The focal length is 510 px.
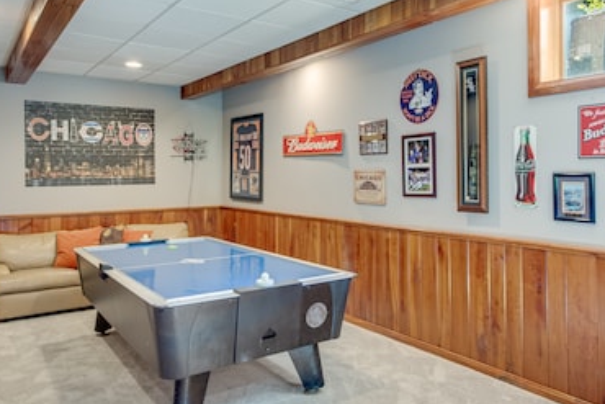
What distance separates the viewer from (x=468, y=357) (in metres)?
3.70

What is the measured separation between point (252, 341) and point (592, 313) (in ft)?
6.40

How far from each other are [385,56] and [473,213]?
1625mm

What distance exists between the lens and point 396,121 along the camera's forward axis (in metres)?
4.33

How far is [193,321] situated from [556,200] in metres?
2.25

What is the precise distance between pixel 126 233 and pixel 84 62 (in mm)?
1944

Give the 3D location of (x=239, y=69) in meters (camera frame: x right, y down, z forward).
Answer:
(-0.71, -1.53, 5.88)

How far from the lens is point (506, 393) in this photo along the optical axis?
3.25 metres

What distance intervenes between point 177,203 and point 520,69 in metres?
5.15

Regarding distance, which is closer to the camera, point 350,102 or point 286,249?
point 350,102

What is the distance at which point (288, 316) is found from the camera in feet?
9.95

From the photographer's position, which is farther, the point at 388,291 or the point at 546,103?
the point at 388,291

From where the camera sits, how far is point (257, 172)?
650cm

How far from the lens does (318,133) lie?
209 inches

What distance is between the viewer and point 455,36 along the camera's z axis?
370 cm

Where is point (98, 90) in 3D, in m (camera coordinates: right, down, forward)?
(-2.54, -1.42, 6.61)

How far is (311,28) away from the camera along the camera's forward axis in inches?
176

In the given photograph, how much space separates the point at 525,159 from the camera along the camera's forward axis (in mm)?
3259

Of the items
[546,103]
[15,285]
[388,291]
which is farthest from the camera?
[15,285]

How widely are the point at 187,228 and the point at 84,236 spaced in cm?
123

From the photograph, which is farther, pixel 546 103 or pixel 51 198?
pixel 51 198

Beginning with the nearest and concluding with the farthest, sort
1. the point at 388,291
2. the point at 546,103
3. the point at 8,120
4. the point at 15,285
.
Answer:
the point at 546,103 → the point at 388,291 → the point at 15,285 → the point at 8,120

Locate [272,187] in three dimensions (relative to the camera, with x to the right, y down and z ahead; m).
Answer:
(-0.35, -0.19, 6.22)
